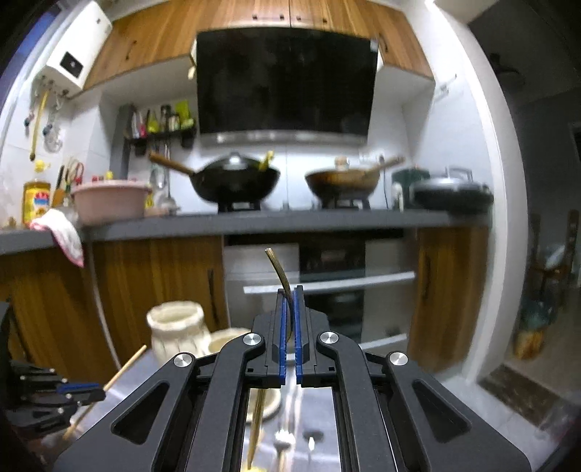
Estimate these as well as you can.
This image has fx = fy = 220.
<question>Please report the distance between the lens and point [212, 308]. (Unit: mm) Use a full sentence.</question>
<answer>In camera coordinates, point [212, 308] has a depth of 563 mm.</answer>
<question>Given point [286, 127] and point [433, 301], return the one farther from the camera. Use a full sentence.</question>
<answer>When point [286, 127] and point [433, 301] are compared by camera distance, the farther is point [286, 127].</answer>
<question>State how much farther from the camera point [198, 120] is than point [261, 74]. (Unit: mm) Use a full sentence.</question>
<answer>Taking point [261, 74] as the reference, point [198, 120] is farther away by 159 mm.</answer>
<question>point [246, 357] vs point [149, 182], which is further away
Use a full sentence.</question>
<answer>Between point [246, 357] and point [149, 182], the more distant from the lens is point [149, 182].</answer>
